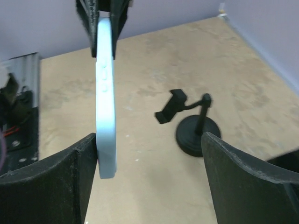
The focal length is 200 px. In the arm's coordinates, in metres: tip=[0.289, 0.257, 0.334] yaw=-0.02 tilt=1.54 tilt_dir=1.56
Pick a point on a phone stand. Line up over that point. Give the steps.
Phone stand: at (196, 134)
Spot straight below the gripper: (162, 218)
Gap right in the picture ≈ 0.086 m
Gap up in the picture ≈ 0.179 m
Picture right, in the arm's axes = (cos(yaw), sin(yaw)) = (cos(-0.02), sin(-0.02)) = (1.000, -0.020)
Picture up, in the arm's axes = (-sin(yaw), cos(yaw)) = (0.020, 1.000)
Move = gap right · picture right + gap up · picture up = 0.086 · (1.000, -0.020) + 0.179 · (0.020, 1.000) = (0.090, 0.177) m
New position = tip + move = (0.289, 0.257) + (0.090, 0.177) = (0.379, 0.434) m
Length of the move = √(0.090² + 0.177²) = 0.199 m
Lined up before moving (within 0.02 m)? 0.199 ≥ 0.02, so no
